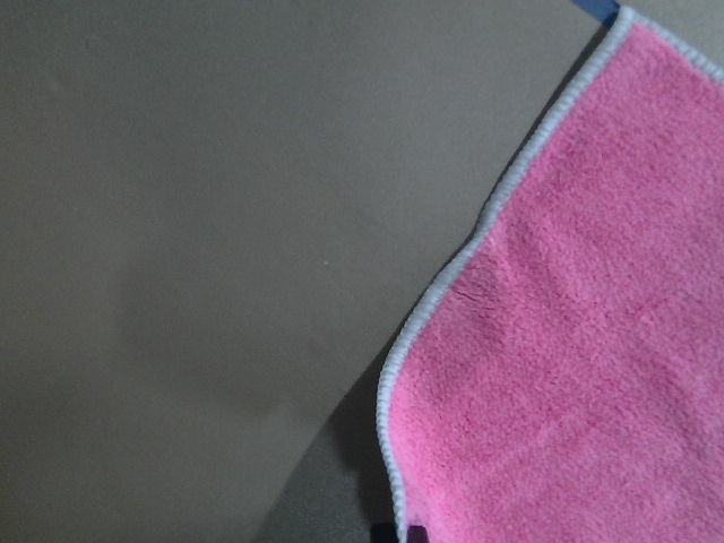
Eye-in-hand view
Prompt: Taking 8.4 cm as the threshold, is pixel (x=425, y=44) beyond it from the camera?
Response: yes

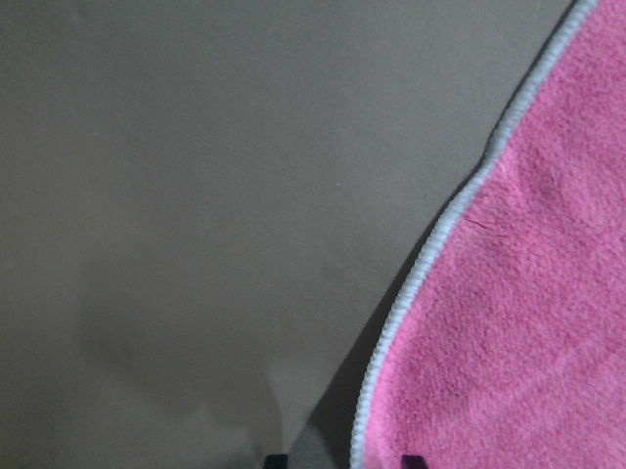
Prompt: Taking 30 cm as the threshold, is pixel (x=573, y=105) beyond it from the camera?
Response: no

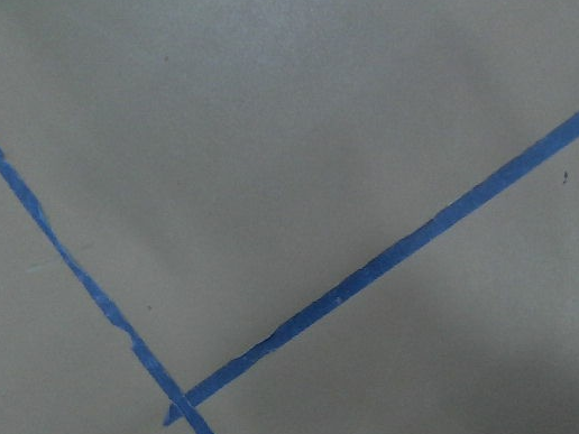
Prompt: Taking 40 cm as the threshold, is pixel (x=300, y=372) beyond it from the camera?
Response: no

